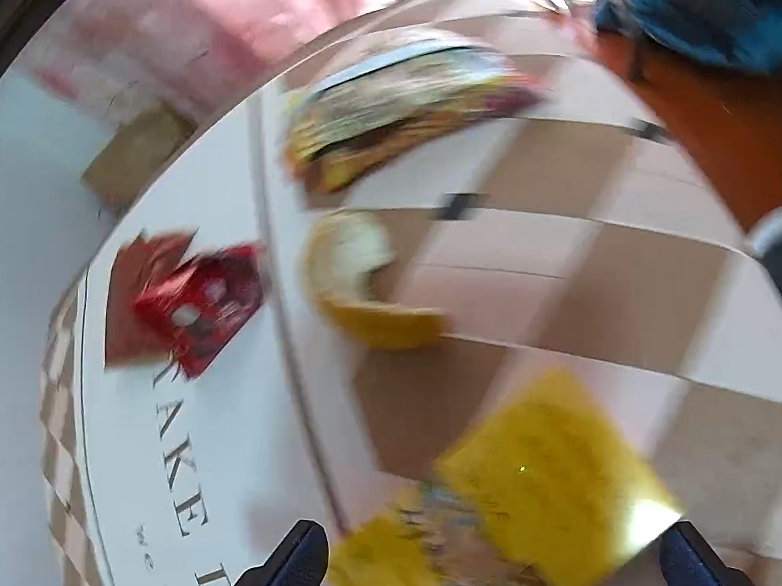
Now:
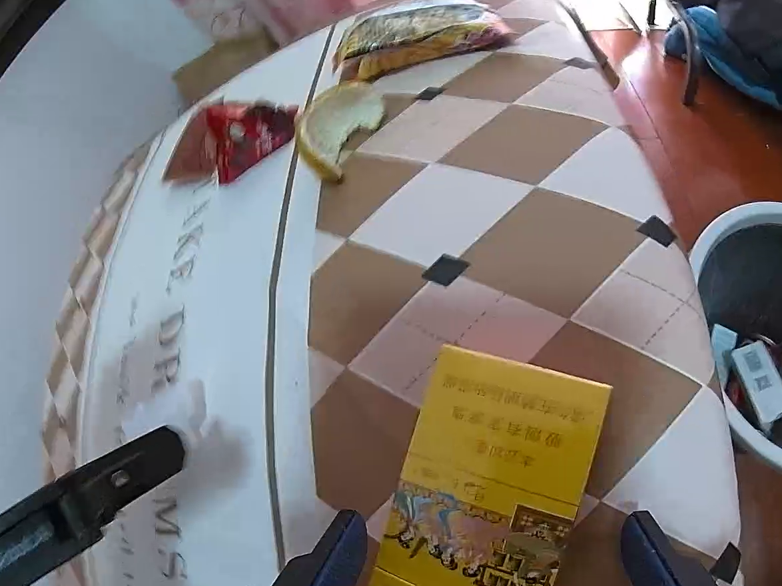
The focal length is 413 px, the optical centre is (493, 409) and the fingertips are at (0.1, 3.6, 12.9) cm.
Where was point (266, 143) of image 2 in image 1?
[233, 317]
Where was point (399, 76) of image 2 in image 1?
[388, 175]
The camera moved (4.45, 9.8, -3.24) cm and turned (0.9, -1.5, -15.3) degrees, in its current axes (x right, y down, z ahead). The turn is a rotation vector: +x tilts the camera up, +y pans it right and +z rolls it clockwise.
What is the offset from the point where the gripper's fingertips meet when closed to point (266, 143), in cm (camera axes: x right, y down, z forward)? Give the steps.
In image 1: (233, 317)
Lens distortion: too large to triangulate
Estimated depth ≈ 18.8 cm
Right of the camera ≈ -14.2 cm
Down from the camera ≈ -16.6 cm
From the fingertips = (right, down, depth) − fingertips = (-14.2, -16.6, 18.8) − (0.1, 3.6, 12.9) = (-14.3, -20.2, 5.9) cm
Between the fingers? no
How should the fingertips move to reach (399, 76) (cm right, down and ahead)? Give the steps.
In image 1: (388, 175)
Lens distortion: too large to triangulate
Estimated depth ≈ 18.2 cm
Right of the camera ≈ -5.6 cm
Down from the camera ≈ -19.9 cm
From the fingertips = (right, down, depth) − fingertips = (-5.6, -19.9, 18.2) − (0.1, 3.6, 12.9) = (-5.7, -23.5, 5.3) cm
Between the fingers? no
